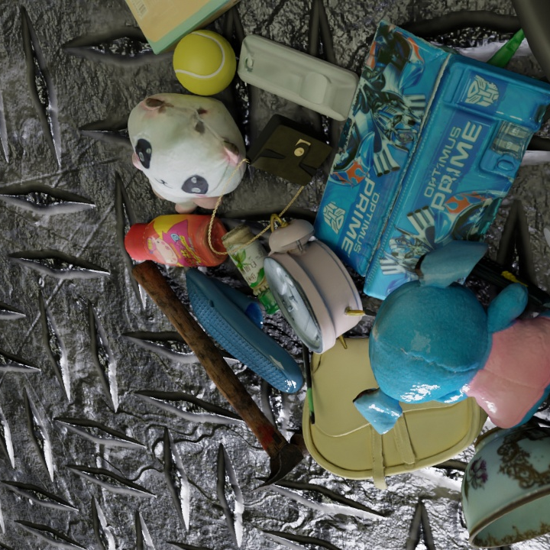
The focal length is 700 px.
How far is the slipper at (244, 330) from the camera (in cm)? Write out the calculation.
Opposite edges: (185, 275), (303, 382)
Actual size across the view ≈ 19.2 cm
Size in pixels = √((303 - 185)² + (382 - 275)²) = 159 px
Depth = focal length · actual size / size in pixels = 700 · 19.2 / 159 = 84.5 cm
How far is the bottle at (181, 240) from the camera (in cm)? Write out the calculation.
Opposite edges: (124, 240), (222, 240)
Actual size across the view ≈ 12.0 cm
Size in pixels = 222 - 124 = 98 px
Depth = focal length · actual size / size in pixels = 700 · 12.0 / 98 = 85.7 cm
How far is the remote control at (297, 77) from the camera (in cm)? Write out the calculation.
Opposite edges: (240, 52), (353, 99)
Actual size across the view ≈ 12.4 cm
Size in pixels = √((353 - 240)² + (99 - 52)²) = 122 px
Depth = focal length · actual size / size in pixels = 700 · 12.4 / 122 = 71.1 cm
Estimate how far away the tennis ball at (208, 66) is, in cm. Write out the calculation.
Opposite edges: (204, 29), (204, 96)
Actual size across the view ≈ 6.9 cm
Size in pixels = 96 - 29 = 67 px
Depth = focal length · actual size / size in pixels = 700 · 6.9 / 67 = 72.1 cm
